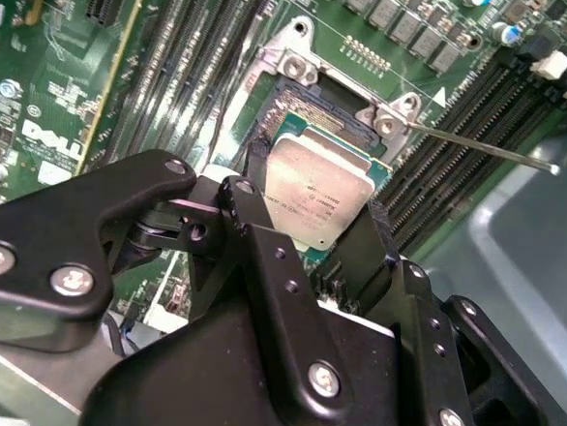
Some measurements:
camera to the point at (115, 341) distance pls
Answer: Its depth is about 8.3 in.
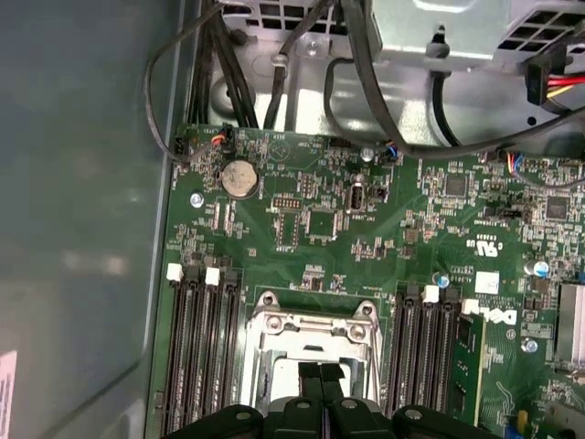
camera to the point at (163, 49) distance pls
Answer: Its depth is about 7.0 in.
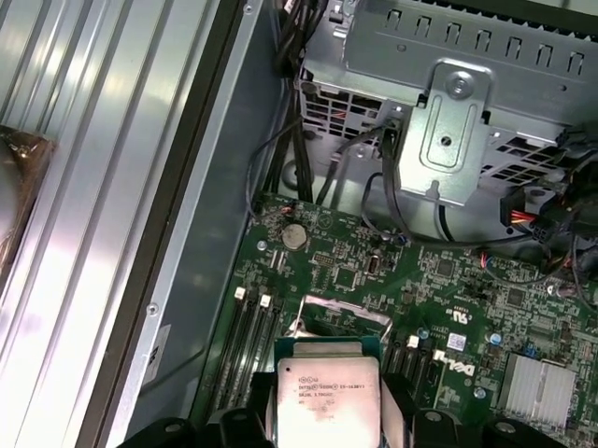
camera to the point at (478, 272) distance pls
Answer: Its depth is about 11.5 in.
